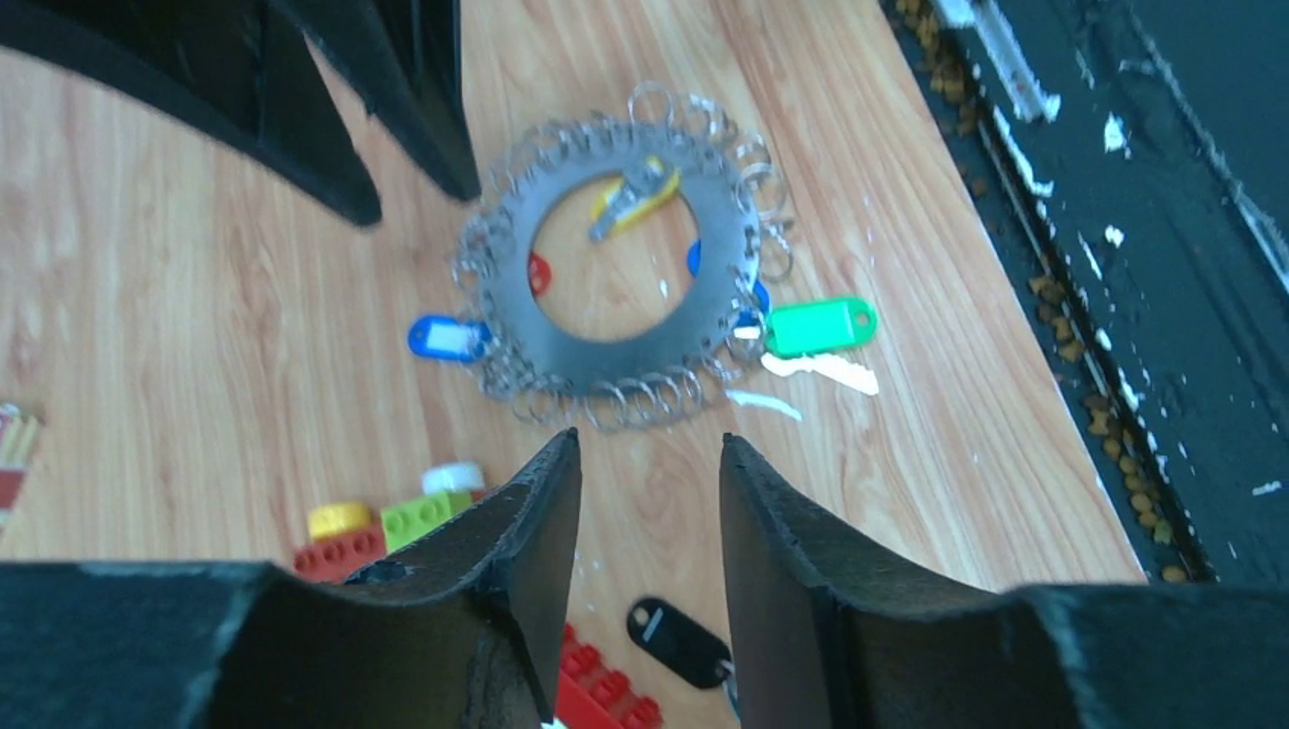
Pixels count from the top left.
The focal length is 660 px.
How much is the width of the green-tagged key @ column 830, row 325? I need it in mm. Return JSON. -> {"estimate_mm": 22}
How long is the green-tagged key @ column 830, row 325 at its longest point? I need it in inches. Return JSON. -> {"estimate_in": 1.8}
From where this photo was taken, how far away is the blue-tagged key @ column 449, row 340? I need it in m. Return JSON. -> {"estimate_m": 0.331}
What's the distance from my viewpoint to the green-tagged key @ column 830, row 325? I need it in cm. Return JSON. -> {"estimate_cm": 27.9}
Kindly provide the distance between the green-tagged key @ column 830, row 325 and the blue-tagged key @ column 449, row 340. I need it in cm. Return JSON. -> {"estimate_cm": 18.6}
